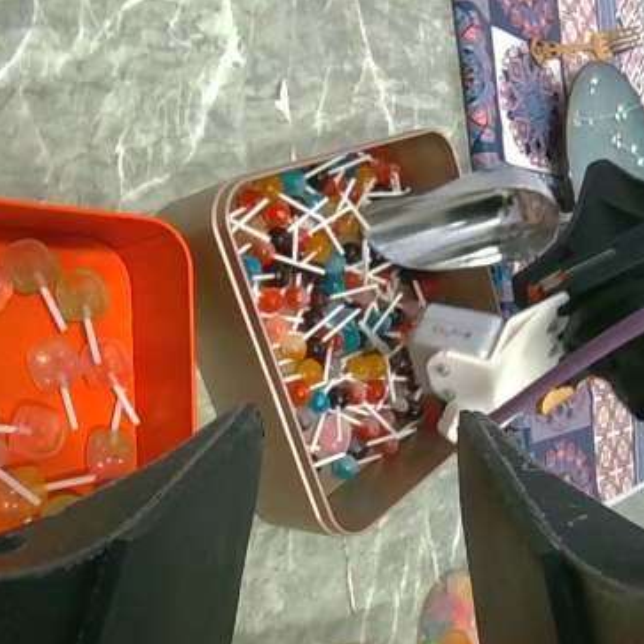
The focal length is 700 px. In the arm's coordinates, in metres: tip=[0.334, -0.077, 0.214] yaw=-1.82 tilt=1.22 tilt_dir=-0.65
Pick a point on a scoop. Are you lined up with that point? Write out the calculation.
Scoop: at (492, 217)
Where the gripper would land, going straight down: (24, 436)
Error right in the picture ≈ 0.216 m
Error up in the picture ≈ 0.130 m
Picture right, in the arm's axes = (cos(yaw), sin(yaw)) = (cos(-1.82), sin(-1.82)) = (-0.247, -0.969)
Picture up, in the arm's axes = (-sin(yaw), cos(yaw)) = (0.969, -0.247)
Move = error right * picture right + error up * picture up = 0.216 * (-0.247, -0.969) + 0.130 * (0.969, -0.247) = (0.073, -0.241) m
New position = tip + move = (0.334, -0.077) + (0.073, -0.241) = (0.407, -0.318) m
Length of the move = sqrt(0.073^2 + (-0.241)^2) = 0.252 m
Lined up (within 0.02 m)? 0.252 >= 0.02, so no
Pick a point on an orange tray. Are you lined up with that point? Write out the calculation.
Orange tray: at (137, 252)
Where the gripper would land, going straight down: (24, 436)
Error right in the picture ≈ 0.033 m
Error up in the picture ≈ 0.082 m
Picture right, in the arm's axes = (cos(yaw), sin(yaw)) = (cos(-1.82), sin(-1.82)) = (-0.247, -0.969)
Picture up, in the arm's axes = (-sin(yaw), cos(yaw)) = (0.969, -0.247)
Move = error right * picture right + error up * picture up = 0.033 * (-0.247, -0.969) + 0.082 * (0.969, -0.247) = (0.071, -0.052) m
New position = tip + move = (0.334, -0.077) + (0.071, -0.052) = (0.405, -0.129) m
Length of the move = sqrt(0.071^2 + (-0.052)^2) = 0.088 m
Lined up (within 0.02 m)? 0.088 >= 0.02, so no
